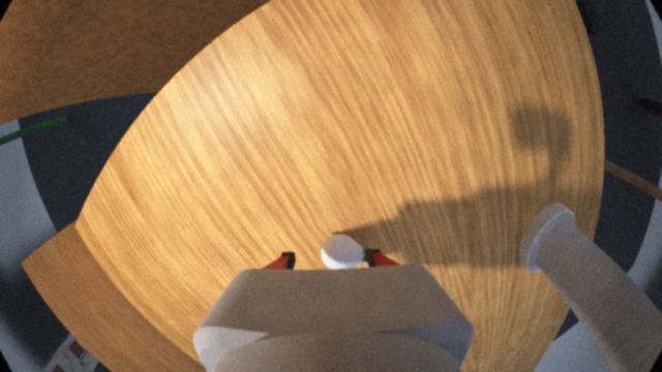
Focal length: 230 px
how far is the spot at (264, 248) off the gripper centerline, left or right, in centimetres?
Left by 6.4 cm
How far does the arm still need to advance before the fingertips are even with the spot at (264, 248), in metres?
0.054 m
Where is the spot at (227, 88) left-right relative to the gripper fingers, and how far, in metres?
Left by 0.082 m
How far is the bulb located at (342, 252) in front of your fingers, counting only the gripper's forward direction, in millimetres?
17 mm
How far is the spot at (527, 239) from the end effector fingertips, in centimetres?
22.0 cm
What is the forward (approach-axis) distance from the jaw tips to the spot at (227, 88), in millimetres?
21 mm
